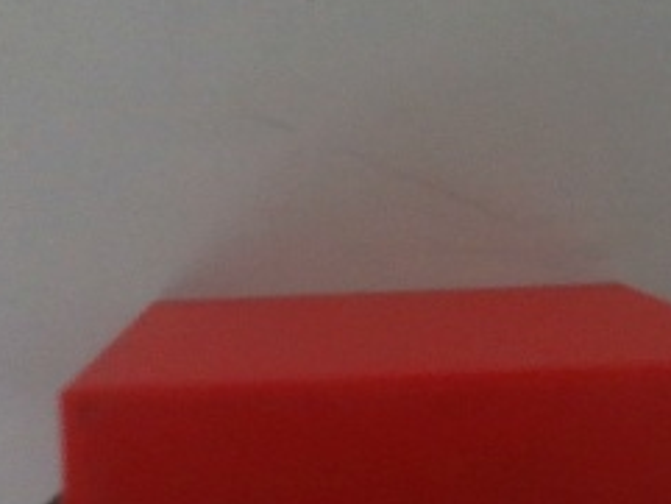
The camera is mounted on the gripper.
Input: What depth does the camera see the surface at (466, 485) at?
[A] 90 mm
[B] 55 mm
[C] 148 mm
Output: [A] 90 mm
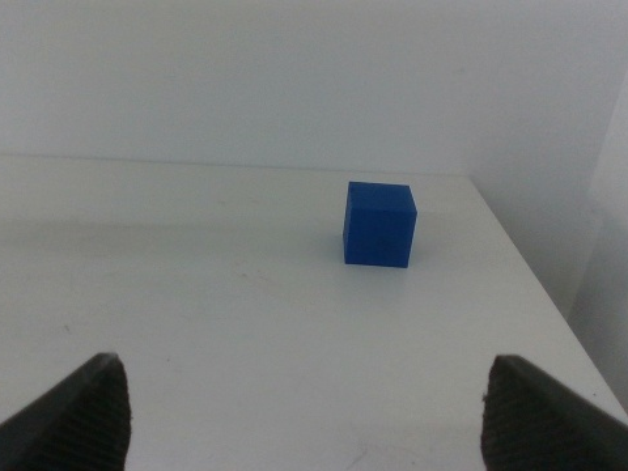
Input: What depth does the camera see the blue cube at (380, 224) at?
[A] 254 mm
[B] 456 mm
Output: [B] 456 mm
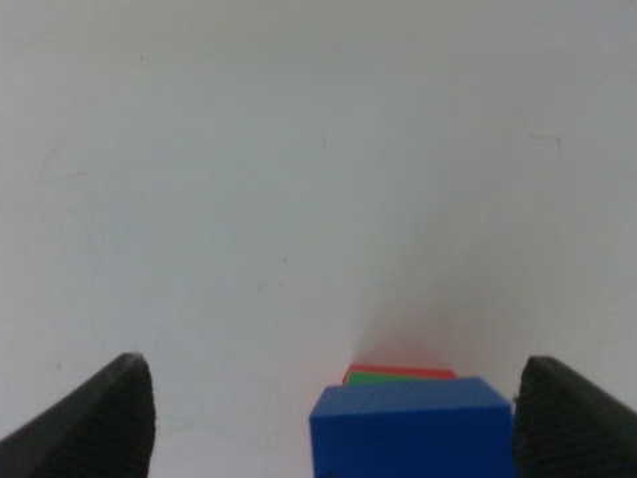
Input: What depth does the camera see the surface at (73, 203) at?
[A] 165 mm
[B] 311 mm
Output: [B] 311 mm
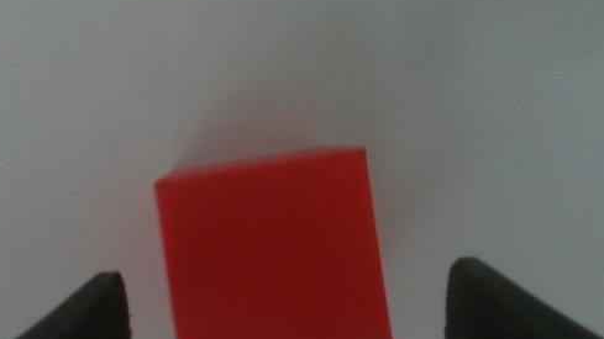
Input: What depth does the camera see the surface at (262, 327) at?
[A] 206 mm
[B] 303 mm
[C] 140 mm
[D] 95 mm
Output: [C] 140 mm
